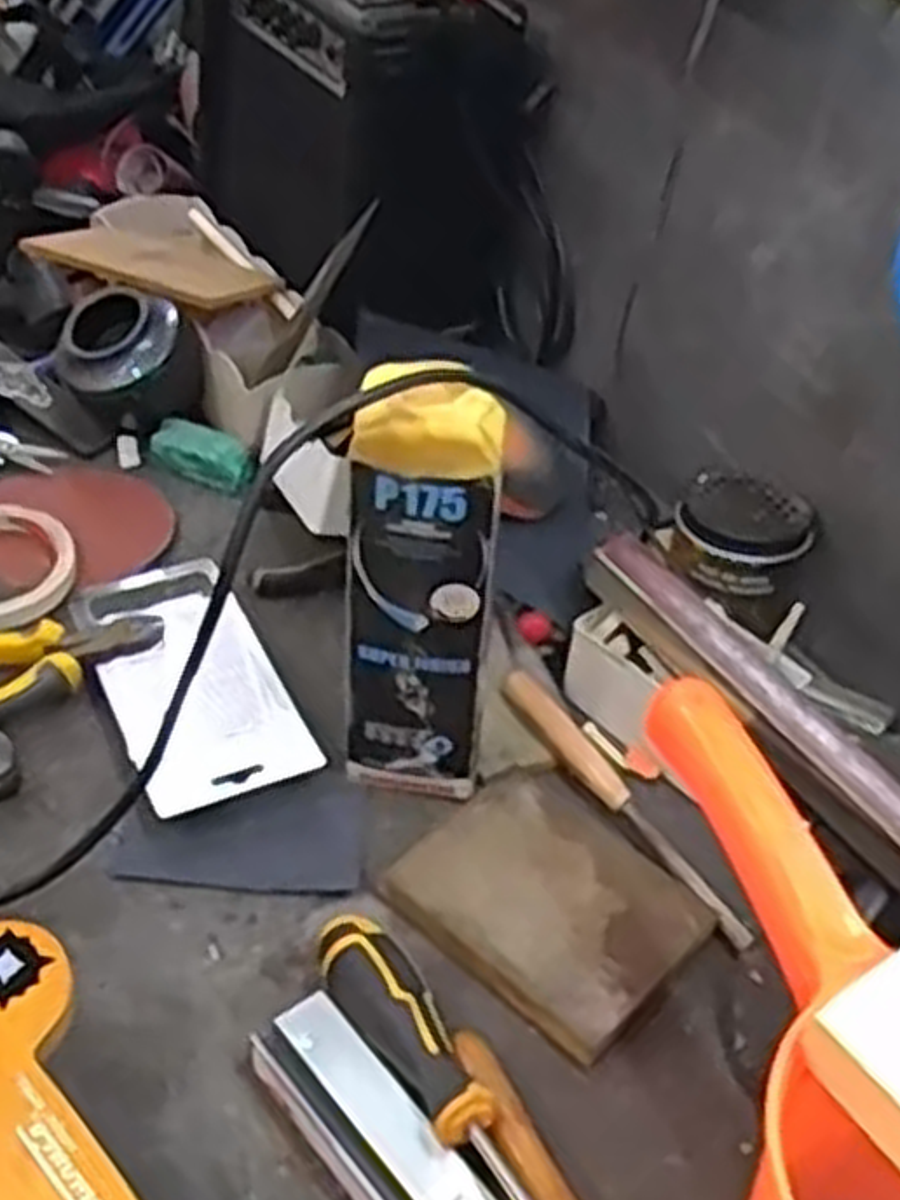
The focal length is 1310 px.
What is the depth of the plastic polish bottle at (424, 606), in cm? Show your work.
Opposite edges: (433, 361), (396, 786)
Actual span ~ 19.1 cm
Span in pixels = sqrt((433 - 396)**2 + (786 - 361)**2) = 427 px
Distance = focal length * actual span / span in pixels = 1310 * 19.1 / 427 = 58.6 cm
